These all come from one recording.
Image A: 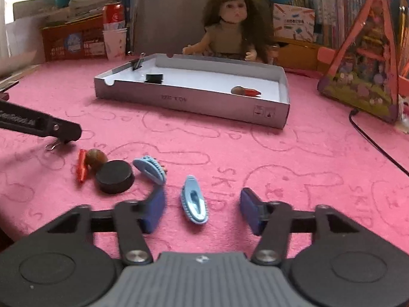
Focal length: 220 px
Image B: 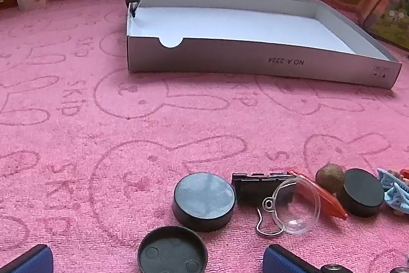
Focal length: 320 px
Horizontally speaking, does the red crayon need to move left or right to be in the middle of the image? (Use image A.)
Right.
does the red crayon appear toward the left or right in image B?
Right.
